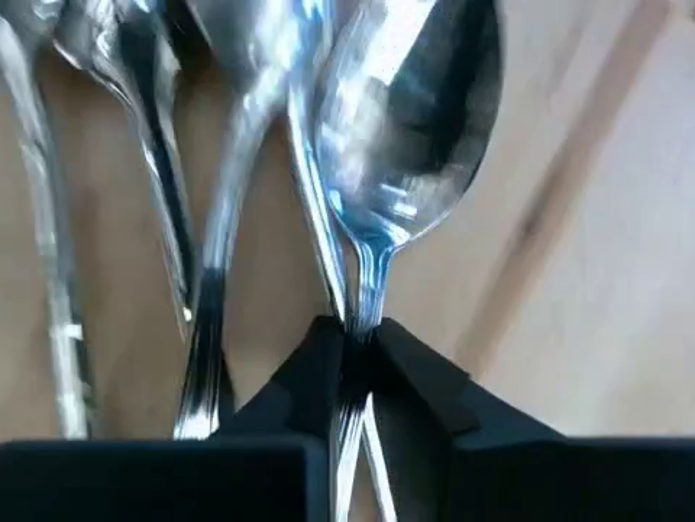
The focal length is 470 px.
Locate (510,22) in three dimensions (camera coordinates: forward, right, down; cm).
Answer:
(10.6, 3.6, -5.3)

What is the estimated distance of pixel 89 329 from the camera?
0.302 feet

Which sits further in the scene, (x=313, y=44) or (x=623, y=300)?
(x=623, y=300)

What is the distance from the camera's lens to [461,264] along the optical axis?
0.109 m

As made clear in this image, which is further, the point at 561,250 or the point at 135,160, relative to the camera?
the point at 561,250

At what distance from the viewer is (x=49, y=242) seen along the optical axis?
0.087m

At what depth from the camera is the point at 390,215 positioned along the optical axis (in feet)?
0.334

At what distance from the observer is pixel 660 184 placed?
119 mm

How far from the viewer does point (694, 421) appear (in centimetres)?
13.0

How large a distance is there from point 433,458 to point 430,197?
0.188 ft

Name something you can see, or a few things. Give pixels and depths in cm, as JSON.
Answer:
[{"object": "shiny silver metal spoon", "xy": [407, 138], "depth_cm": 10.1}]

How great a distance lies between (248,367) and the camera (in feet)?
0.330

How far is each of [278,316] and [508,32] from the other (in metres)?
0.080

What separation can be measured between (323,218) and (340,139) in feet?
0.055

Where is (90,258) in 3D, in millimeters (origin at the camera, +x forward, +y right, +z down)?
(91, -52, 0)

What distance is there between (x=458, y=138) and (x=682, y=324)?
7.8cm

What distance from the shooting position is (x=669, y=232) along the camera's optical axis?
12.1 centimetres
